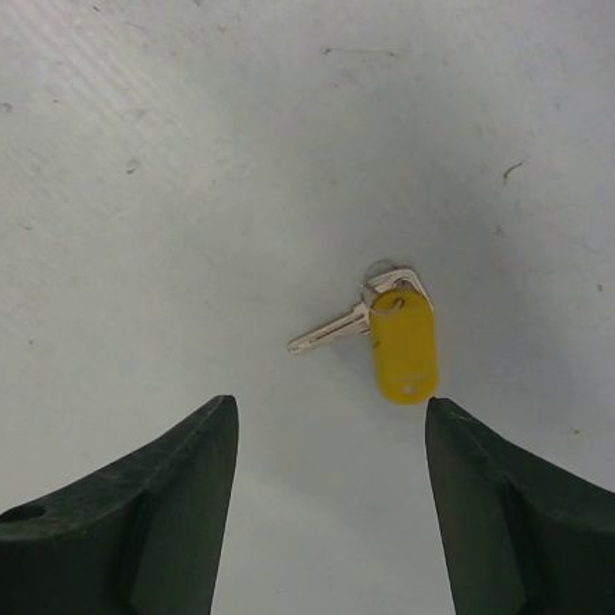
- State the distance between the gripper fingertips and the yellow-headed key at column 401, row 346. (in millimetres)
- The yellow-headed key at column 401, row 346 is 55 millimetres away.
